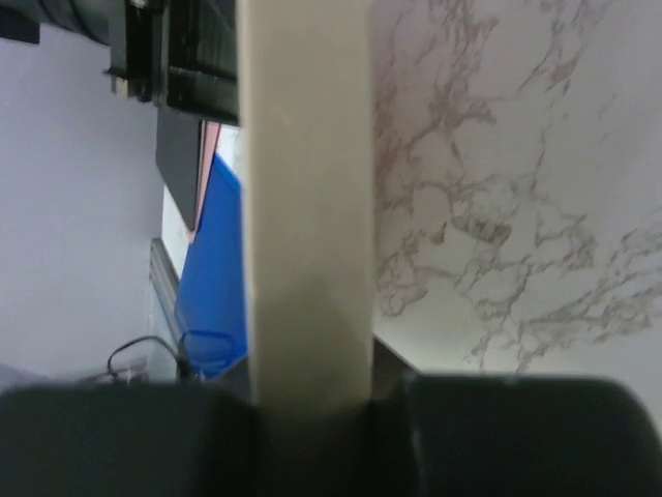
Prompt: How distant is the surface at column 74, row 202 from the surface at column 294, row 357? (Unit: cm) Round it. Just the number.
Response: 63

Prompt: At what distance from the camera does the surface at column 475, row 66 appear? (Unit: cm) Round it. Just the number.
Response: 15

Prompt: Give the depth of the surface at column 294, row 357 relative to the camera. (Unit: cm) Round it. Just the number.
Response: 6

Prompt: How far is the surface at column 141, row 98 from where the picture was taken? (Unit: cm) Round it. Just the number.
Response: 22

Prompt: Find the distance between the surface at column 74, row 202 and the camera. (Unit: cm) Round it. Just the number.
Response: 58

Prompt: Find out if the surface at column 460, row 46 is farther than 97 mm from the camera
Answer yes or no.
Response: yes

